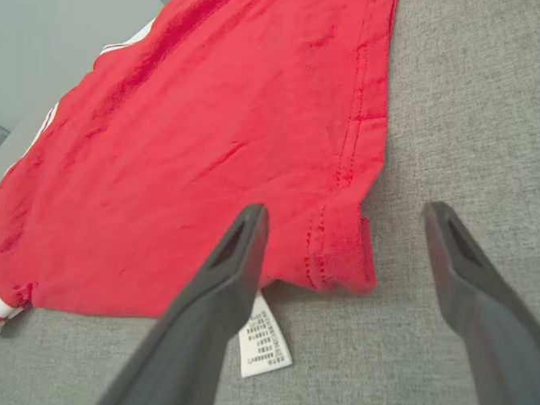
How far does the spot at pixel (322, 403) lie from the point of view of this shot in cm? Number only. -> 14.1
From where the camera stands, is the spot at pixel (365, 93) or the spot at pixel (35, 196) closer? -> spot at pixel (365, 93)
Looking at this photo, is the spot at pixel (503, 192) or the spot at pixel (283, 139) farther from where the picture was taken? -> spot at pixel (283, 139)
